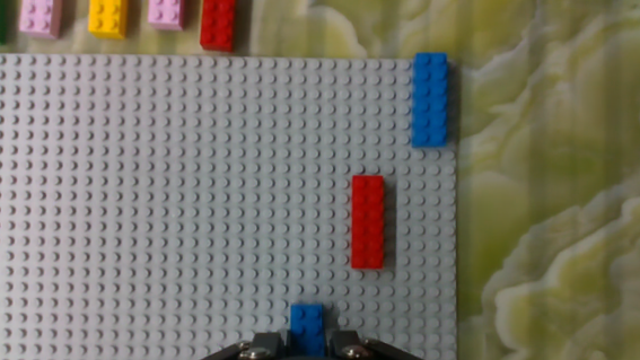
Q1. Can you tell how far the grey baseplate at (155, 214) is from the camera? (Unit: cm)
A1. 27 cm

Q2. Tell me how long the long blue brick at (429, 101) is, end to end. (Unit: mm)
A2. 47 mm

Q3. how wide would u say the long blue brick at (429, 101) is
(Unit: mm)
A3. 18 mm

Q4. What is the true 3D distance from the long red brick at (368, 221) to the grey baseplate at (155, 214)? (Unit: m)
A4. 0.11 m

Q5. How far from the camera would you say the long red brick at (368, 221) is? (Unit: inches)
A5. 10 in

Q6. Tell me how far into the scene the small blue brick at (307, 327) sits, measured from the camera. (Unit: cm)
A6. 25 cm

